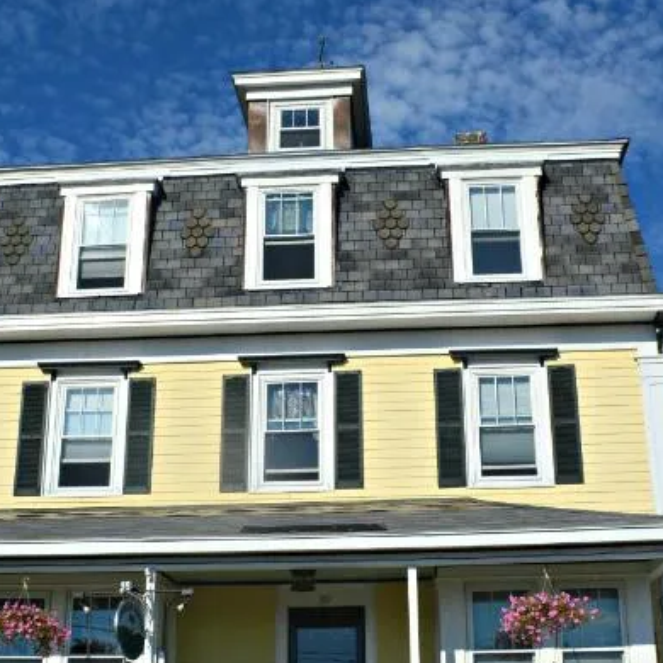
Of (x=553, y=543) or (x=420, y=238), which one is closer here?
(x=553, y=543)

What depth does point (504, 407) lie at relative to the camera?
16361mm

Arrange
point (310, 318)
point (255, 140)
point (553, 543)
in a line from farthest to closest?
point (255, 140) > point (310, 318) > point (553, 543)

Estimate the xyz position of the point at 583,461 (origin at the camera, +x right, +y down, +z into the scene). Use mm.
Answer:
(3288, 1694, 15989)

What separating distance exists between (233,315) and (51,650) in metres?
4.95

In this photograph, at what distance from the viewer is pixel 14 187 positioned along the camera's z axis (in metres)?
18.7

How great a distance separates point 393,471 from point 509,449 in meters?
1.56

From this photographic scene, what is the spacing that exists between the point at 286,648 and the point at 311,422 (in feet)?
9.96

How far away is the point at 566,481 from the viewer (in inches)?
625

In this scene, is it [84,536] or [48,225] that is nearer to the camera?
[84,536]

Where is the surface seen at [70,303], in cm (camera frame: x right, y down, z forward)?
(-367, -39, 1733)

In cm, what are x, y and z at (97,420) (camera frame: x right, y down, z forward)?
(-319, 122, 1672)

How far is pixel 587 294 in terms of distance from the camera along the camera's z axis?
1668cm

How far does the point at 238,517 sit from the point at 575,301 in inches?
207

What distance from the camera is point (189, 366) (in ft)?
55.2

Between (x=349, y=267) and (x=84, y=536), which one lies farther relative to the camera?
(x=349, y=267)

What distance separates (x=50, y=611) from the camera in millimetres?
15162

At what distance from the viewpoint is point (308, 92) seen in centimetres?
2013

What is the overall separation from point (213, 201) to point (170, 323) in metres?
2.50

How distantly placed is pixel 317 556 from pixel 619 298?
18.3 ft

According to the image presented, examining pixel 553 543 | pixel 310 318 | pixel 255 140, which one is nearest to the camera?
pixel 553 543

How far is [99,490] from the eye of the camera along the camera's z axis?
1633cm

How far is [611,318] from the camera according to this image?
16.5 m
